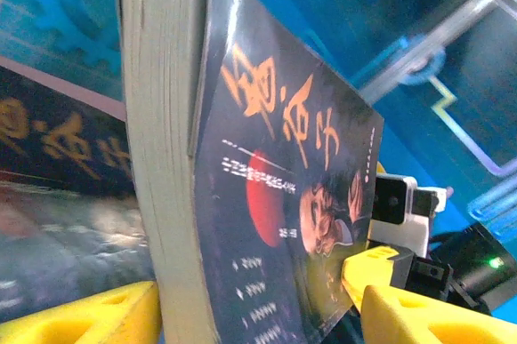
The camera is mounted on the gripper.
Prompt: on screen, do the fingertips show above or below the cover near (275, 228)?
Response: below

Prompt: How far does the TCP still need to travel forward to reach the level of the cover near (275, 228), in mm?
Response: 50

